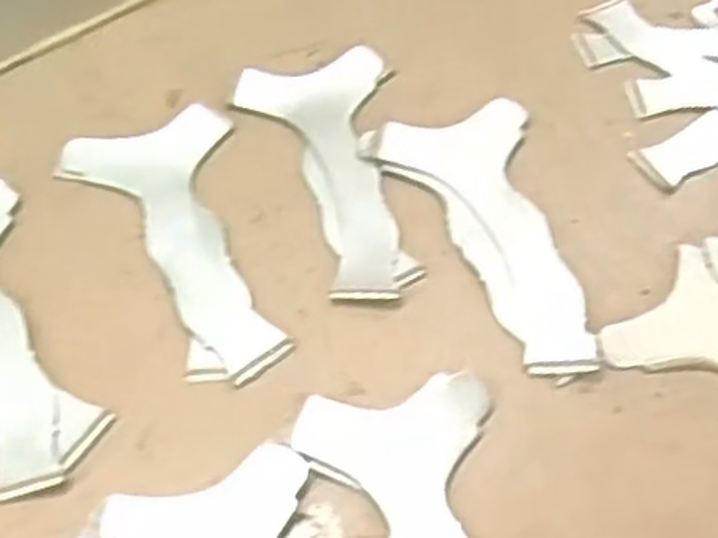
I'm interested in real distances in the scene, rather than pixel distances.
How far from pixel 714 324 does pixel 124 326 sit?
297 millimetres

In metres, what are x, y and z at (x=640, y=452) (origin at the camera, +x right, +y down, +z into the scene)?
(0.129, 0.084, 0.441)

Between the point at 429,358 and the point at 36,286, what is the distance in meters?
0.204

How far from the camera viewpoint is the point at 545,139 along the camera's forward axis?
56.5 centimetres

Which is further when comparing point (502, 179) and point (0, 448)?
point (502, 179)

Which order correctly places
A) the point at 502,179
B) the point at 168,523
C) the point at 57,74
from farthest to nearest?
the point at 57,74, the point at 502,179, the point at 168,523

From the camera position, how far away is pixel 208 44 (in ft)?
2.058

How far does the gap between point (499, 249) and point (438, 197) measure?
49 mm

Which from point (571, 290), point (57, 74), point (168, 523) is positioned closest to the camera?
point (168, 523)

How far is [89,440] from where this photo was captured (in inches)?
17.58

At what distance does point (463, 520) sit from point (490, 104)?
0.263 m

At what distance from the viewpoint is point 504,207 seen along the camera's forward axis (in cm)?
52.9

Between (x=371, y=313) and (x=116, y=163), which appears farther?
(x=116, y=163)

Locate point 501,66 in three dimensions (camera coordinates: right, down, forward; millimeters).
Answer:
(90, -128, 608)

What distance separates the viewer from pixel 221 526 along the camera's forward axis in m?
0.420

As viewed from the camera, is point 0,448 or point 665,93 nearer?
point 0,448

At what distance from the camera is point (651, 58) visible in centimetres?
61.3

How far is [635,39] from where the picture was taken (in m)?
0.624

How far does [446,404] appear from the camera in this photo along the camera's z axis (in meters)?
0.458

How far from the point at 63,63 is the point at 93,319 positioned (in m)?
0.209

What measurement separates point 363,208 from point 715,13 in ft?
0.959

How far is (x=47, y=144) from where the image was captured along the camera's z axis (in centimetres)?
55.8

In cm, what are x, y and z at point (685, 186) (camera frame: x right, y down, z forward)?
(18.6, -4.7, 54.8)
